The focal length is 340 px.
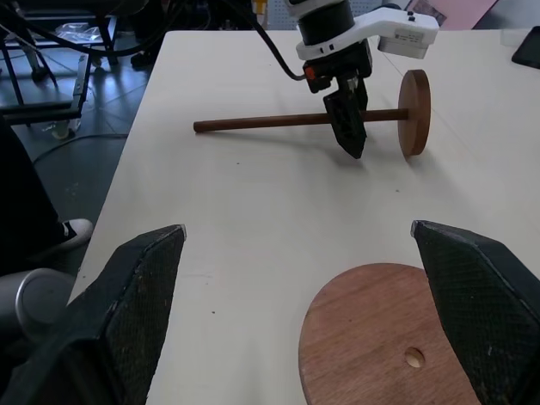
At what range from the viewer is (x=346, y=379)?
0.636 feet

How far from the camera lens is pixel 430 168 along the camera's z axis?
1.156 feet

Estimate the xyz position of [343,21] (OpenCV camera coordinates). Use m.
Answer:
(0.059, -0.146, 0.274)

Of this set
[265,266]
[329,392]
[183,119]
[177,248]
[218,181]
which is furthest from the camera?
[183,119]

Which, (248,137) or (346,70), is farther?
(248,137)

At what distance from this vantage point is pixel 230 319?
8.90 inches

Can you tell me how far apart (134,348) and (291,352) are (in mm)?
167

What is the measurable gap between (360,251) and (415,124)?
14.5cm

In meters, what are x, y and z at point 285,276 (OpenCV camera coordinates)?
(0.012, 0.055, 0.251)

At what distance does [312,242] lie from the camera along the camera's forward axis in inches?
10.85

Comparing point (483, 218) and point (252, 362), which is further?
point (483, 218)

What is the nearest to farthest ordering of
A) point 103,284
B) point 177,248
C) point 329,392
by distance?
point 103,284 → point 177,248 → point 329,392

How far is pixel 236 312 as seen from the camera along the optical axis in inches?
9.04

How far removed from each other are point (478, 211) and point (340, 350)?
198mm

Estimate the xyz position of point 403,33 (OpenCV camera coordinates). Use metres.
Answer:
(0.106, -0.133, 0.268)

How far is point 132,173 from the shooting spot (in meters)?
0.329

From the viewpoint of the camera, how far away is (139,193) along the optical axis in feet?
1.017

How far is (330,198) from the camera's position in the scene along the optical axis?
31.4 cm

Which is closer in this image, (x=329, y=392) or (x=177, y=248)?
(x=177, y=248)

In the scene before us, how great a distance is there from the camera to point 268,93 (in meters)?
0.448

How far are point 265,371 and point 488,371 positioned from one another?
159mm

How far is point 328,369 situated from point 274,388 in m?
0.034
